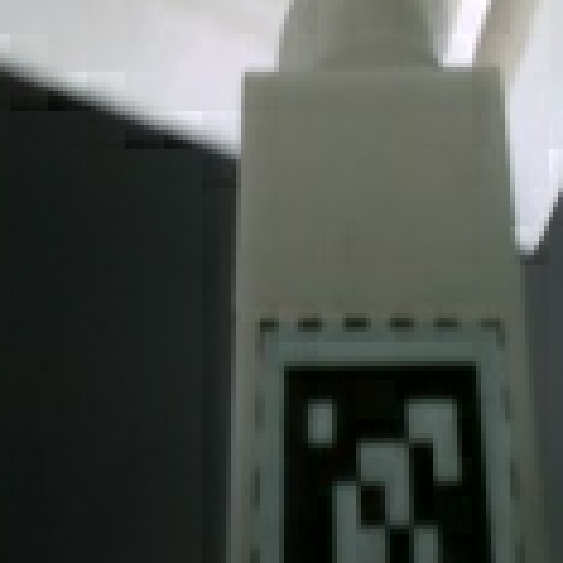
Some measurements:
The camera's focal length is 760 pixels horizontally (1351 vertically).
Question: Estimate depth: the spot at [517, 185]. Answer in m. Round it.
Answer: approx. 0.18 metres

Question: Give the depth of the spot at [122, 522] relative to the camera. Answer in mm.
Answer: approx. 285 millimetres

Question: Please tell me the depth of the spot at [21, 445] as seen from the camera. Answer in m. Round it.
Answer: approx. 0.27 metres

